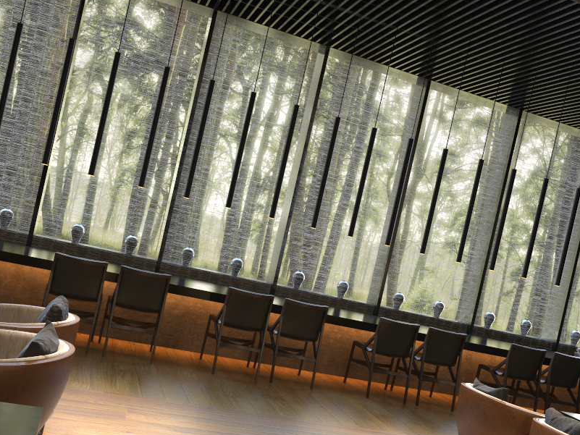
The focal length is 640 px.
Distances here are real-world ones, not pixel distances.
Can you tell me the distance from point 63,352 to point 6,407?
69 centimetres

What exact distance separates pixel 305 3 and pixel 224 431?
4727mm

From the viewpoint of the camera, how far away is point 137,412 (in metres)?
4.27

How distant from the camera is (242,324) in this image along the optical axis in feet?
20.2

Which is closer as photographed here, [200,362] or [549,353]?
[200,362]

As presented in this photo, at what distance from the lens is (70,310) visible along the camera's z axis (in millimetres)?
6005

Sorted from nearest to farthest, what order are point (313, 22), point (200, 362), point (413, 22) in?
point (200, 362)
point (413, 22)
point (313, 22)

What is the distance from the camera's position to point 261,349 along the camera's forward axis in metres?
6.13

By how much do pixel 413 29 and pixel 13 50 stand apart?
165 inches

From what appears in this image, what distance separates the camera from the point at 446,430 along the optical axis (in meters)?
5.77

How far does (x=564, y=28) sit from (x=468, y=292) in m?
4.07

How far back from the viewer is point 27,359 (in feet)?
9.18

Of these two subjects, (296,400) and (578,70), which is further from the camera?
(578,70)

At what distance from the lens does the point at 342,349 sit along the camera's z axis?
23.7ft

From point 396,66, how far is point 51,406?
676 cm

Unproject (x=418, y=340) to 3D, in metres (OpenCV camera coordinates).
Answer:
(1.44, 1.38, 7.13)

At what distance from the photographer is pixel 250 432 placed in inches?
173

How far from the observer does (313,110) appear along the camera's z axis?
27.3 feet

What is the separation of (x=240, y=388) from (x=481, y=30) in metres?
4.44

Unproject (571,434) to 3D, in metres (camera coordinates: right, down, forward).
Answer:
(1.67, 1.29, 3.76)

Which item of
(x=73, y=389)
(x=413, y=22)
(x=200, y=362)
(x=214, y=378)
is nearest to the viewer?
(x=73, y=389)

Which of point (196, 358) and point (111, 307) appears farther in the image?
point (196, 358)

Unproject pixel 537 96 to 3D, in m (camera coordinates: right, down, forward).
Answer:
(3.22, -1.57, 8.44)
